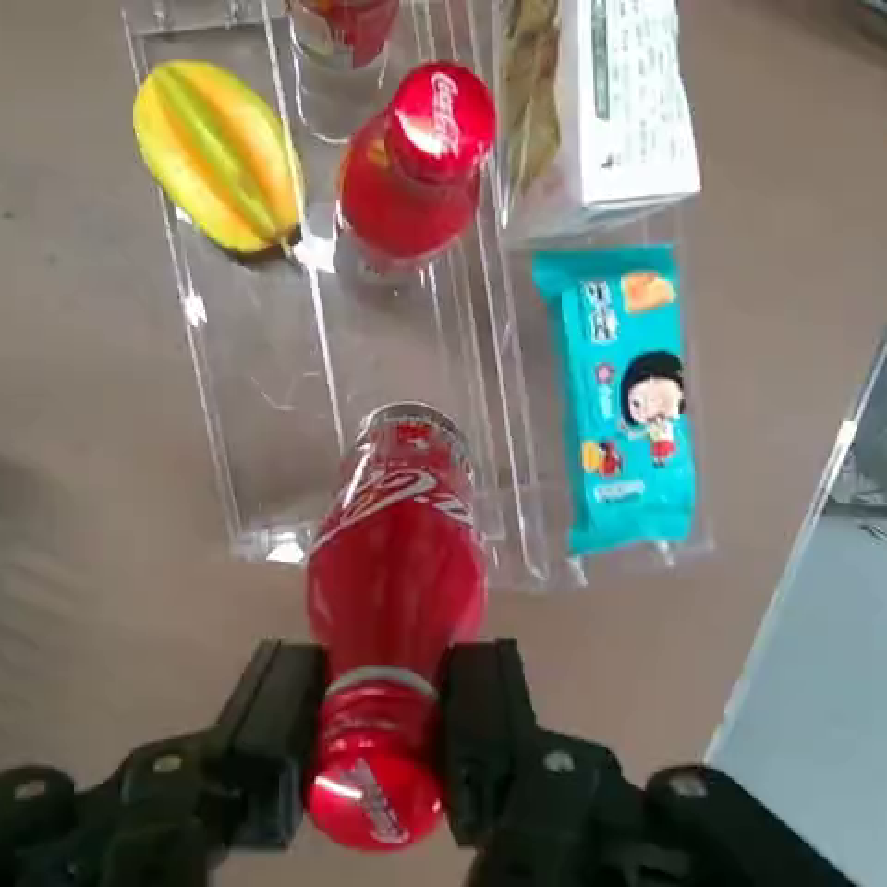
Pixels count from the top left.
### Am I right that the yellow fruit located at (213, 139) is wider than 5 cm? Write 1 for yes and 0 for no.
1

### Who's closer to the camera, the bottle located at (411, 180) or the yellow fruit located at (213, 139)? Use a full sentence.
Comparing the bottle located at (411, 180) and the yellow fruit located at (213, 139), the smaller distance from the camera belongs to the bottle.

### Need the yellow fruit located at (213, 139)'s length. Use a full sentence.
At full length, the yellow fruit located at (213, 139) measures close to 10.4 cm.

